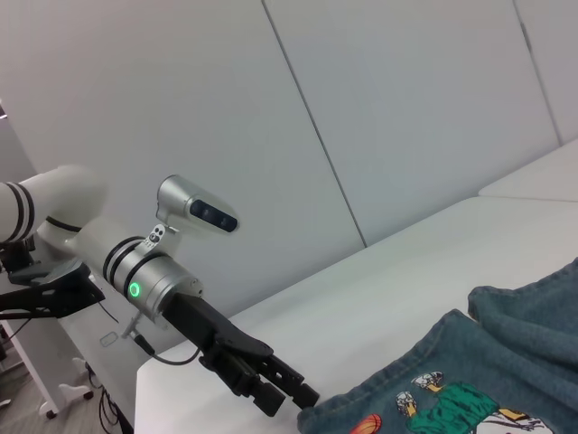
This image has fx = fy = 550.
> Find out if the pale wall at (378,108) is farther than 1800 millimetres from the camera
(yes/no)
No
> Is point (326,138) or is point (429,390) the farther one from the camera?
Point (326,138)
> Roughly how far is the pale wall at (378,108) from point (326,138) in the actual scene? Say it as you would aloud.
Ninety-eight millimetres
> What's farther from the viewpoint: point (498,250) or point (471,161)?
Point (471,161)
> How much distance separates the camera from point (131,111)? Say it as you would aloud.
Seven hundred eighty millimetres
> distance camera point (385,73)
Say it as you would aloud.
Eight hundred sixty-four millimetres
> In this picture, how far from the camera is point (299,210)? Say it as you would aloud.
Eight hundred fifty-five millimetres
